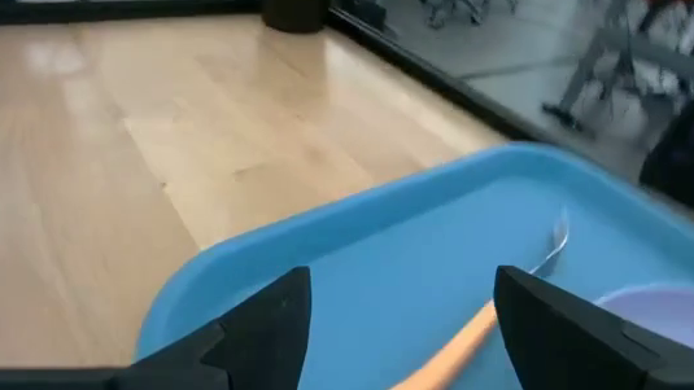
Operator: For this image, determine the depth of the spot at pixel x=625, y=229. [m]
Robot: ~0.307 meters
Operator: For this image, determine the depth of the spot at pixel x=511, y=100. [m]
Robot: ~2.445 meters
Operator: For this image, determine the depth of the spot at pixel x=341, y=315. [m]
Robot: ~0.215 meters
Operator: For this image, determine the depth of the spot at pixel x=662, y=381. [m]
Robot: ~0.052 meters
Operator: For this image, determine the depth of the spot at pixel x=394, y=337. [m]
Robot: ~0.209 meters
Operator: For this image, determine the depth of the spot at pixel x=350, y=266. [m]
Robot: ~0.242 meters
